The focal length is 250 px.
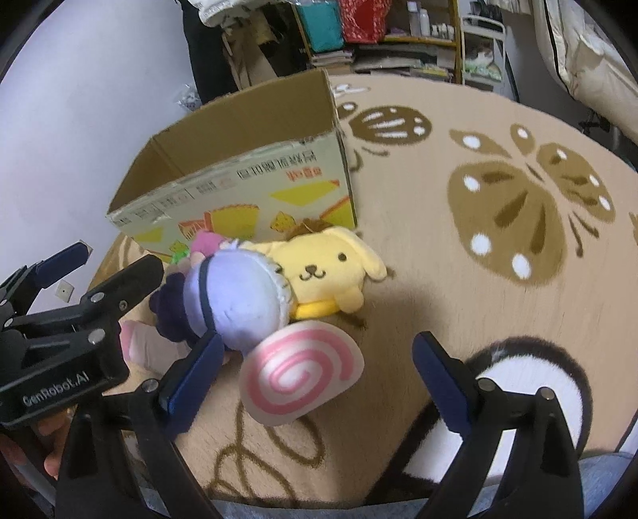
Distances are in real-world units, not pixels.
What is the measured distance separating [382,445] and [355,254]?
0.149m

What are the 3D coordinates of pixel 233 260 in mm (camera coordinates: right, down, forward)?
(-54, -3, 151)

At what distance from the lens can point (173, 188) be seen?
16.3 centimetres

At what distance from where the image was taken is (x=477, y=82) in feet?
2.250

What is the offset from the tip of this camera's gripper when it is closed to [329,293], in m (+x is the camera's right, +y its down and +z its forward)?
(0.007, -0.016, 0.049)

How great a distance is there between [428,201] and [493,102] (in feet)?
1.102

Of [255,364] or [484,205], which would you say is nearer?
[255,364]

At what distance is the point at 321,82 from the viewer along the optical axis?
21.5cm

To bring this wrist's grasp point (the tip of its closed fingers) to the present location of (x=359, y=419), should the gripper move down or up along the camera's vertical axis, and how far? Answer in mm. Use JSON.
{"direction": "down", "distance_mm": 79}

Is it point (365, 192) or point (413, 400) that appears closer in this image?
point (413, 400)

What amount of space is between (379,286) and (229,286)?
0.397 ft

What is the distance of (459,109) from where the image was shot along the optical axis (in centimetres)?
29.8

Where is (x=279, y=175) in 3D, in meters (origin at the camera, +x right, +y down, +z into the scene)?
(-0.028, -0.064, 0.168)

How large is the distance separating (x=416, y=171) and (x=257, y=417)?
27.7 centimetres

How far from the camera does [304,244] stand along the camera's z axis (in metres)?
0.187

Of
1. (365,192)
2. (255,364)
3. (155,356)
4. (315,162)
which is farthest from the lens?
(365,192)

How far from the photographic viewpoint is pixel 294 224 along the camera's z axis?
222mm

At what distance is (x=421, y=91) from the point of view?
1.146ft

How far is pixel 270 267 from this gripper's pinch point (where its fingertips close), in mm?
58

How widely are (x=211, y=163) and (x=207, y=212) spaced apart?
0.526ft

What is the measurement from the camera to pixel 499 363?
14.4cm

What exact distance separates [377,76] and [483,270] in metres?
0.496

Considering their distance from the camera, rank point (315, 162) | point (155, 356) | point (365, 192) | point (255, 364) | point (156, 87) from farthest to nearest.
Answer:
point (156, 87)
point (365, 192)
point (155, 356)
point (315, 162)
point (255, 364)

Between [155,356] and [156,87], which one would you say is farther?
[156,87]

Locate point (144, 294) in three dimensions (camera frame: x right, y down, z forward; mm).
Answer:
(-87, 15, 101)

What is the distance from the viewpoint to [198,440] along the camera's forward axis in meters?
0.167

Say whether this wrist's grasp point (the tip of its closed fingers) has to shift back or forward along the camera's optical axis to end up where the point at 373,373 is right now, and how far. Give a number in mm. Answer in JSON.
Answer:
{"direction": "forward", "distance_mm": 41}
